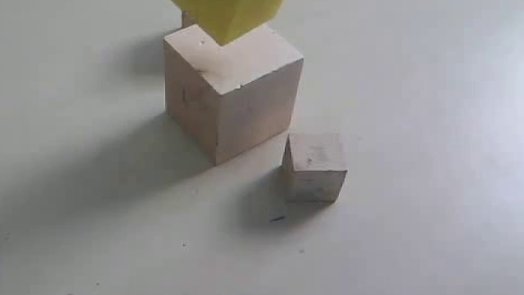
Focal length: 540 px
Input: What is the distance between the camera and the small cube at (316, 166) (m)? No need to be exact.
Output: 0.41
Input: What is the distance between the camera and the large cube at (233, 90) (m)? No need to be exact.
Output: 0.40
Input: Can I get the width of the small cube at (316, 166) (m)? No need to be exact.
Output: 0.05
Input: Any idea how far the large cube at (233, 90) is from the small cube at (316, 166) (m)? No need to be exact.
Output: 0.08
